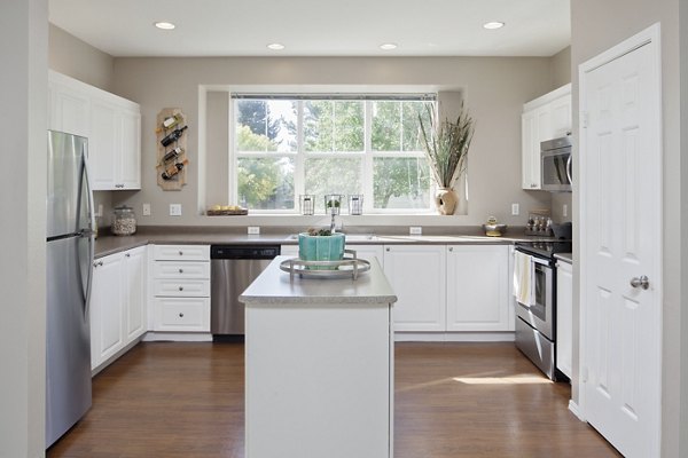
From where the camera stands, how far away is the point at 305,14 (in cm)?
391

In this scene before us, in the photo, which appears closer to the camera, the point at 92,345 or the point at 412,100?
the point at 92,345

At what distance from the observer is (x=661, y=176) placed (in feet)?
7.42

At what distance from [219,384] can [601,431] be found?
7.59 ft

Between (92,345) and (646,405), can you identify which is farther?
(92,345)

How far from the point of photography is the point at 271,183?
550 centimetres

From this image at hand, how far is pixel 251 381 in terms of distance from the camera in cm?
214

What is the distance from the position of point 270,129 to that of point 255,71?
0.62 metres

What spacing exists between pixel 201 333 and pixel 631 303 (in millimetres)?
3384

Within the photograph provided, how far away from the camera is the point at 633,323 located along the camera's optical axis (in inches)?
99.1

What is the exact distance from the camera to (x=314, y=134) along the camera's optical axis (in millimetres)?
5492

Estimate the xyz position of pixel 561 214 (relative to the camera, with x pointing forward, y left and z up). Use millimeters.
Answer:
(4895, -1950, 129)

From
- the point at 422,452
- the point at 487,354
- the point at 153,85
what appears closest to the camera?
the point at 422,452

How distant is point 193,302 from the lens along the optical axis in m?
4.64

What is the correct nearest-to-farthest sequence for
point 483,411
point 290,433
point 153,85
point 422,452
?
1. point 290,433
2. point 422,452
3. point 483,411
4. point 153,85

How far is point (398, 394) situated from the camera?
345 centimetres

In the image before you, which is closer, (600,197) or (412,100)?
(600,197)

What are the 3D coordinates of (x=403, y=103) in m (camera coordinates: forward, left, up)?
(5.47, -0.59, 1.26)

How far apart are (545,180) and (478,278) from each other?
98 cm

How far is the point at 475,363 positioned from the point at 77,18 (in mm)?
3910

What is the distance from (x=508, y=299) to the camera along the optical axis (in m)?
4.64

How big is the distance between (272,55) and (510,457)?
393 cm

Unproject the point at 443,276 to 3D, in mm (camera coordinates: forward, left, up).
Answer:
(4660, -847, -407)
